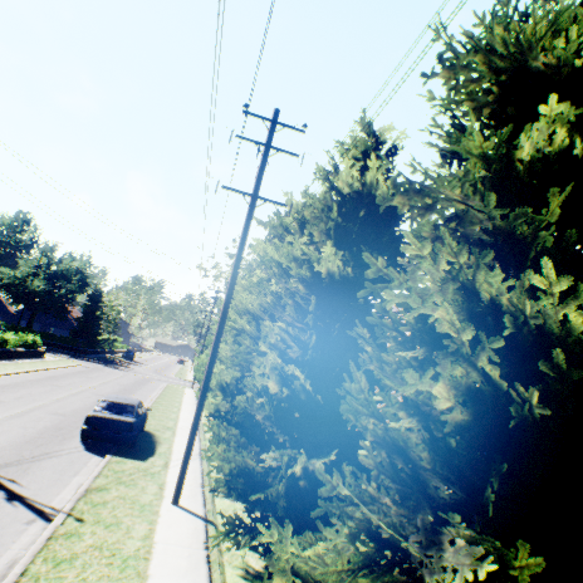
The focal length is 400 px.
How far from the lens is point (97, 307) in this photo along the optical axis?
57.5 metres

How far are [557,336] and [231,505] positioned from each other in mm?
11091

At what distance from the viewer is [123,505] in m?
9.53

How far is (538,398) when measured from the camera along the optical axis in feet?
9.71

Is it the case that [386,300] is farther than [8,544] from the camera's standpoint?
No

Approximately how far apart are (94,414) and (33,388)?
1079 cm

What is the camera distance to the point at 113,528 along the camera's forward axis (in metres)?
8.30

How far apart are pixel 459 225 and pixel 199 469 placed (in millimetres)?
13141

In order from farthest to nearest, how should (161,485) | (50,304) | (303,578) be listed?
(50,304), (161,485), (303,578)

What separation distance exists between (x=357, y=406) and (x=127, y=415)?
1306cm

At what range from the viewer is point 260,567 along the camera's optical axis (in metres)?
8.54

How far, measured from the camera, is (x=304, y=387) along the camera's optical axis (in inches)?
323

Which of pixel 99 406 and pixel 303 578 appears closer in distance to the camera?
pixel 303 578

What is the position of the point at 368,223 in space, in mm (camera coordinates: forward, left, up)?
(9810, -1833, 1638)

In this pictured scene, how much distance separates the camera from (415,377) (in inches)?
127

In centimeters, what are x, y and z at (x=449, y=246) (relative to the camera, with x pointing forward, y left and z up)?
(333, -126, 36)

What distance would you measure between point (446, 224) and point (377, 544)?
3242mm

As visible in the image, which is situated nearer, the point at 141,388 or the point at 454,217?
the point at 454,217

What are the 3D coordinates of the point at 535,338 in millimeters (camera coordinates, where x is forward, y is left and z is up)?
(3125, -1825, -357)

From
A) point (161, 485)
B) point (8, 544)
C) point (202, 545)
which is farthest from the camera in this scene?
point (161, 485)

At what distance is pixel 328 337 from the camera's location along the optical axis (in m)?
9.03

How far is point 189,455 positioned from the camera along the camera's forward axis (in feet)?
35.0

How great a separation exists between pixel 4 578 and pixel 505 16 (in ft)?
33.4
